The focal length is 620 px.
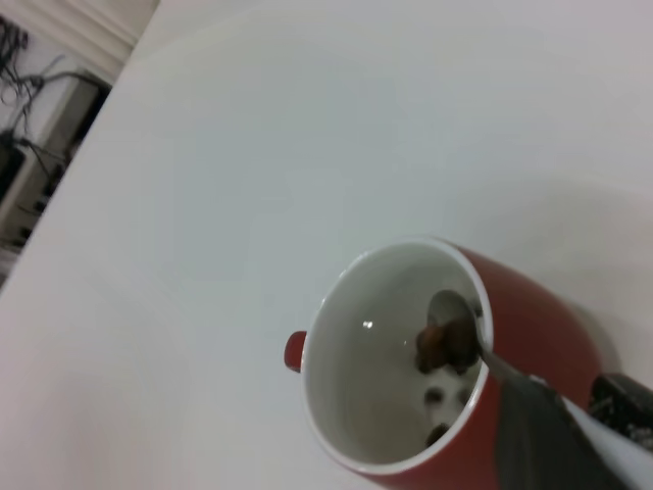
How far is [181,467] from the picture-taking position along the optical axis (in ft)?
1.264

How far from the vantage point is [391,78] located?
0.379 meters

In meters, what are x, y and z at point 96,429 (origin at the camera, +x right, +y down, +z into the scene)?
(-0.167, 0.133, 0.466)

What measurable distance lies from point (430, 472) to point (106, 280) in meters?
0.424

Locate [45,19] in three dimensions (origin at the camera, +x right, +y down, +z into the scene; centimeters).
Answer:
(-30.2, -25.3, 68.6)

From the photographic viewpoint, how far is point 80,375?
513 mm

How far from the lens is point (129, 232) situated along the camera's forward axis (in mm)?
547

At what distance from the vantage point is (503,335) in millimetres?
179

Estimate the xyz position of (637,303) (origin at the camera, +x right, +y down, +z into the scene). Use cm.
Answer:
(12.1, 2.0, 23.9)

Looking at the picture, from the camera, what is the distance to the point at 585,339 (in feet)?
0.753

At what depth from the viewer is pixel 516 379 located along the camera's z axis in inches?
4.73

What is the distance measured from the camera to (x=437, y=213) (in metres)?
0.318

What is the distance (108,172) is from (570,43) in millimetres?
464

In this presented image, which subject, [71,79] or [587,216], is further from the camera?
[71,79]

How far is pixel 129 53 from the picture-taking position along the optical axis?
72.9cm

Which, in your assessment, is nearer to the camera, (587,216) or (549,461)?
(549,461)

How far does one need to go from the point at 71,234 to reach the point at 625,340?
1.761 ft

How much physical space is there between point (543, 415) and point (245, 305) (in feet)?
1.004

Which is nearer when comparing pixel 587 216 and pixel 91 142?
pixel 587 216

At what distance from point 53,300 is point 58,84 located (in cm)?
62.9

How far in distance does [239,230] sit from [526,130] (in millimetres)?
209

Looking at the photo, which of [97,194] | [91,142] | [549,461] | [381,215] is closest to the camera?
[549,461]

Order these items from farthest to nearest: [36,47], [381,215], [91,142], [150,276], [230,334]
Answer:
[36,47], [91,142], [150,276], [230,334], [381,215]
